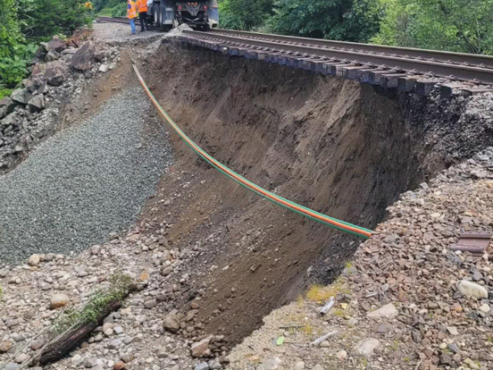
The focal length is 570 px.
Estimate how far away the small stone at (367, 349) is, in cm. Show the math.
Edge pixels: (354, 347), (378, 347)
Physical size ≈ 17.2 cm
Size in the image = 378 − 354 = 24 px
Distance = focal length × physical size ÷ size in the image = 570 × 17.2 ÷ 24 = 408.5 cm
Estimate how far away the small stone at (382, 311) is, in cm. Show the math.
Edge pixels: (367, 316), (395, 306)
Physical size ≈ 23.3 cm
Size in the image = √((395 − 367)² + (316 − 306)²) = 30 px
Distance = focal length × physical size ÷ size in the image = 570 × 23.3 ÷ 30 = 442.7 cm
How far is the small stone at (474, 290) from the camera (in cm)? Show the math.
Edge pixels: (456, 285), (488, 295)
Physical size ≈ 25.1 cm
Size in the image = √((488 − 456)² + (295 − 285)²) = 34 px
Distance = focal length × physical size ÷ size in the image = 570 × 25.1 ÷ 34 = 420.8 cm
